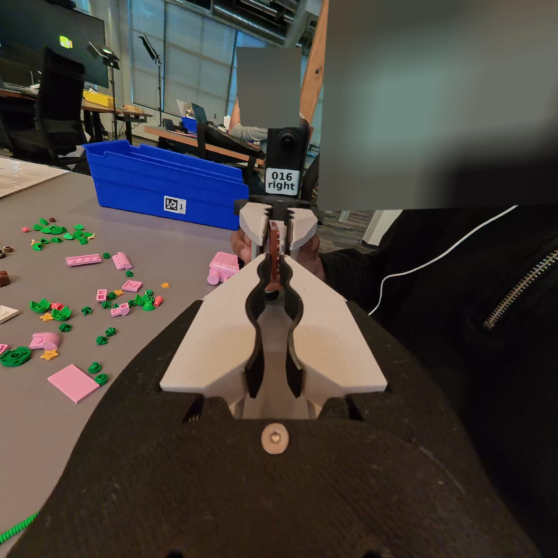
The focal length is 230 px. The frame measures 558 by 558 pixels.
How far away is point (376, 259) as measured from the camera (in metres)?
0.371

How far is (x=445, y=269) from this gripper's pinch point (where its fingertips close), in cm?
17.9

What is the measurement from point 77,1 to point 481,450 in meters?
7.836

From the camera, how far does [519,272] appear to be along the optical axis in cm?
17.0

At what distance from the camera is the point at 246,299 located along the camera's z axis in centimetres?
9.6

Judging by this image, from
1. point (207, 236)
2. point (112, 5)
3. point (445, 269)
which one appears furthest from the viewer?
point (112, 5)

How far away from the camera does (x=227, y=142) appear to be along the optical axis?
1.530 meters

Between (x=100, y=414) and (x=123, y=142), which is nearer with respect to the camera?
(x=100, y=414)

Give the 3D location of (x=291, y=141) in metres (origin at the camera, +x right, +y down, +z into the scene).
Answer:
(0.014, -0.147, 0.251)

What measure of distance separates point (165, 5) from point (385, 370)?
8038 millimetres

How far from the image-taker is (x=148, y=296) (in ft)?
0.874

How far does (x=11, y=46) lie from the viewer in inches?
128.91

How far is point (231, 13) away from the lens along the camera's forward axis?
4.669m

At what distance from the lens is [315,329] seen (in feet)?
0.270

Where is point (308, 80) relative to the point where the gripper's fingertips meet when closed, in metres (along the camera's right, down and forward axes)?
(0.298, -1.985, 2.211)

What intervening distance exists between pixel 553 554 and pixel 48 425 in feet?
0.970

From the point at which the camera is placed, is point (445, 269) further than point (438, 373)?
Yes

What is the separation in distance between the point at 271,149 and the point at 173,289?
0.671 feet

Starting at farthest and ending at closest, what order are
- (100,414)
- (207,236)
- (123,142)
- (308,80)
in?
(308,80) > (123,142) > (207,236) > (100,414)

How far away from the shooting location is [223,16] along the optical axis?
15.535ft

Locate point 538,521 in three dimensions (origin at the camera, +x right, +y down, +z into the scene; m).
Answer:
(0.142, 0.133, 0.129)

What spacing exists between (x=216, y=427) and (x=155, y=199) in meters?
0.500

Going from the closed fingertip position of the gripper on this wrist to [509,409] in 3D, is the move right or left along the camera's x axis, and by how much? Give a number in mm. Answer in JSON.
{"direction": "right", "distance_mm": 153}

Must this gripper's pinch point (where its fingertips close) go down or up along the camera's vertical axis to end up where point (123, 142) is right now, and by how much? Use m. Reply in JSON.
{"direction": "up", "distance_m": 0.291}

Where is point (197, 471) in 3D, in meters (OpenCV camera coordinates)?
(-0.016, 0.037, 0.045)
